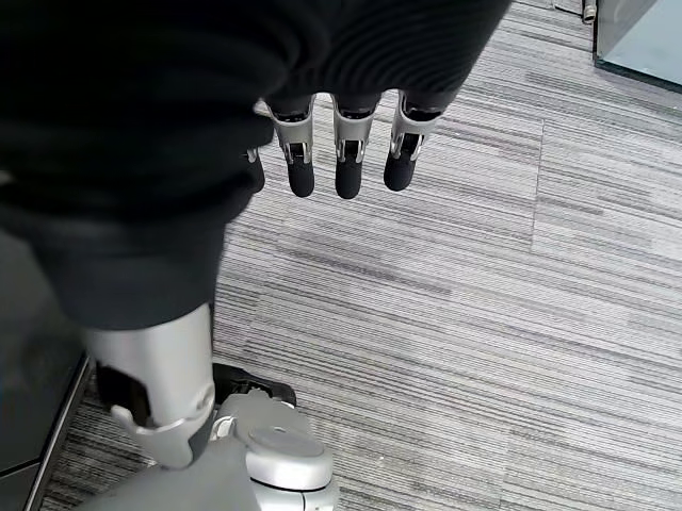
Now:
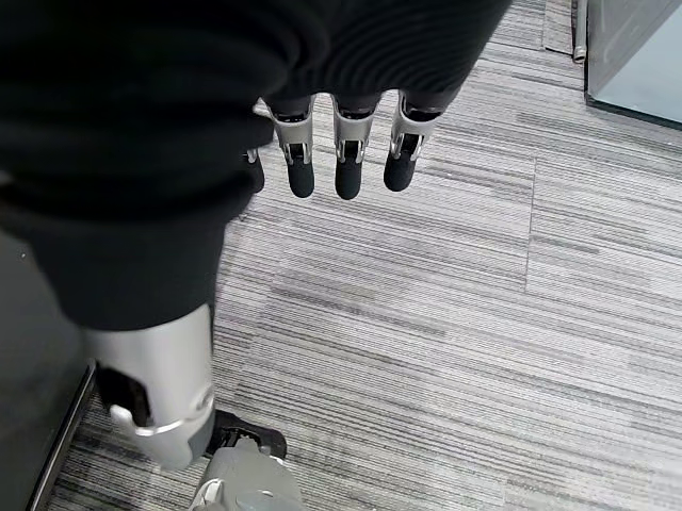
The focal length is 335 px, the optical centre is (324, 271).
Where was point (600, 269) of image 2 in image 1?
[603, 230]
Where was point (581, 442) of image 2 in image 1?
[581, 395]
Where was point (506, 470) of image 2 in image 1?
[509, 421]
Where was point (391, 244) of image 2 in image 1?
[398, 204]
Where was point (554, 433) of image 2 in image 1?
[556, 387]
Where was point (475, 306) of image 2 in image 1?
[481, 265]
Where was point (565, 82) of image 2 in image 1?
[574, 42]
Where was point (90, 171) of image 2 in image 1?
on the gripper
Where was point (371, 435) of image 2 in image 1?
[378, 389]
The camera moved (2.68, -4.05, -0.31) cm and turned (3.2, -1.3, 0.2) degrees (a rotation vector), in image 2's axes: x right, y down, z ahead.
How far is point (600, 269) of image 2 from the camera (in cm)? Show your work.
In image 1: (603, 230)
Lens distortion: small
Corrected for the turn = (603, 230) rotated by (-3.2, 1.3, -0.2) degrees = (614, 247)
Disparity in y = 247 − 269 = -22 px
Pixels from centre = 247 − 271 = -24 px
Depth = (focal length × move down − pixels from centre × move ahead) / disparity = (335 × (-4.05) − (-24) × (-0.31)) / (-22) = (-1356.75 − 7.44) / (-22) = -1364.19 / (-22) = 62.0 cm
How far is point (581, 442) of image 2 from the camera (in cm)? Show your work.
In image 1: (581, 395)
Lens distortion: small
Corrected for the turn = (581, 395) rotated by (-3.2, 1.3, -0.2) degrees = (600, 418)
Disparity in y = 418 − 442 = -24 px
Pixels from centre = 418 − 271 = 147 px
Depth = (focal length × move down − pixels from centre × move ahead) / disparity = (335 × (-4.05) − 147 × (-0.31)) / (-24) = (-1356.75 − (-45.57)) / (-24) = -1311.18 / (-24) = 54.6 cm
